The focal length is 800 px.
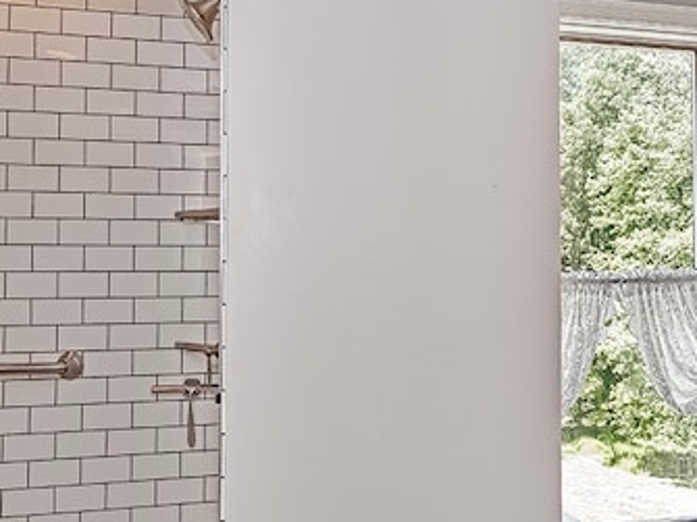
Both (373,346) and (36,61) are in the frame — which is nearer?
(373,346)

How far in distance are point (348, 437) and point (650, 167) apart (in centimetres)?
220

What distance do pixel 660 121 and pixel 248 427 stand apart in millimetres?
2386

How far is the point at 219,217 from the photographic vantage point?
1258 millimetres

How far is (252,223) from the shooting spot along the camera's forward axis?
47.1 inches

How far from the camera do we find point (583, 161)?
290 centimetres

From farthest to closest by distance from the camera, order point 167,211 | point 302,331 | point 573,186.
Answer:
point 573,186
point 167,211
point 302,331

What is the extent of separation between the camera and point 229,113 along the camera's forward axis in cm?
121

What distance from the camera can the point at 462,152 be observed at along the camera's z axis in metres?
1.24

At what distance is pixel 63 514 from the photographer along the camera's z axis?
5.70 feet

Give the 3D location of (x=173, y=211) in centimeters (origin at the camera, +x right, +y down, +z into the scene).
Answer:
(-36, -10, 167)

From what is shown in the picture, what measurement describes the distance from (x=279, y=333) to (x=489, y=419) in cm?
36

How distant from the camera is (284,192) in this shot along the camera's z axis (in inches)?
47.2

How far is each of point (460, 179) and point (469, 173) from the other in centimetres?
2

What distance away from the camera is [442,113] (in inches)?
48.9

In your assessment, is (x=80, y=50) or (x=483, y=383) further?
(x=80, y=50)

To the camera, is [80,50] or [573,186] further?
[573,186]

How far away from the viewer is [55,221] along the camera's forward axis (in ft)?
5.83

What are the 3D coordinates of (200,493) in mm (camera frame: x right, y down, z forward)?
(-262, 416, 1411)

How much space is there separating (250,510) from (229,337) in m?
0.26

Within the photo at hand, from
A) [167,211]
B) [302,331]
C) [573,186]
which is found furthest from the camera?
[573,186]

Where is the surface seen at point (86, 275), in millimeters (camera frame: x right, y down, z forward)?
(-569, 35, 1768)

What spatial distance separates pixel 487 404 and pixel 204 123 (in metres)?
0.71
